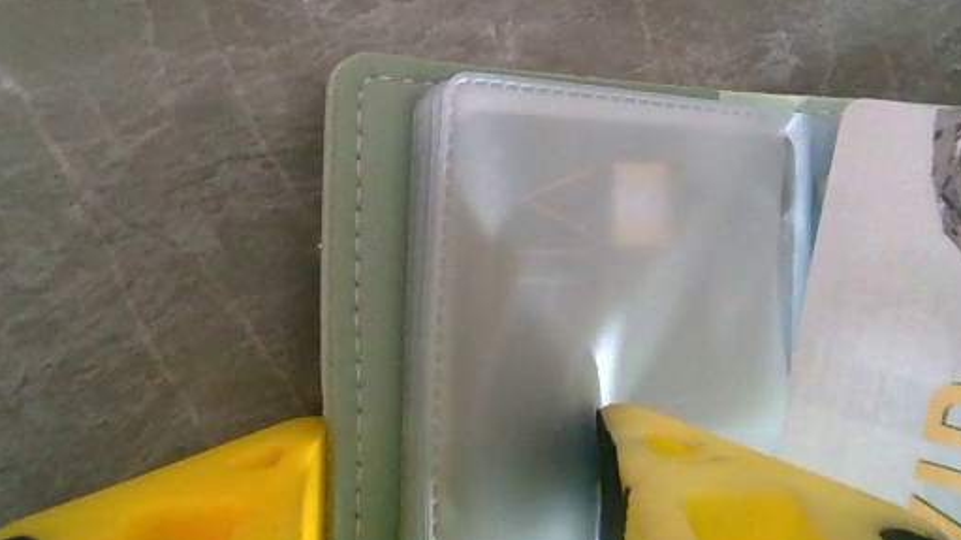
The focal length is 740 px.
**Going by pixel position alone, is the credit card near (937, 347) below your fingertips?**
No.

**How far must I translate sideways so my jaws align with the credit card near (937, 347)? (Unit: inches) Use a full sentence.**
The TCP must translate sideways to align with the credit card near (937, 347), by 2.5 in right.

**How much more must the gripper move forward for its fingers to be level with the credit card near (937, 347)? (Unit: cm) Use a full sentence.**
The forward distance from the fingertips along the tool axis to the credit card near (937, 347) is 1.2 cm.

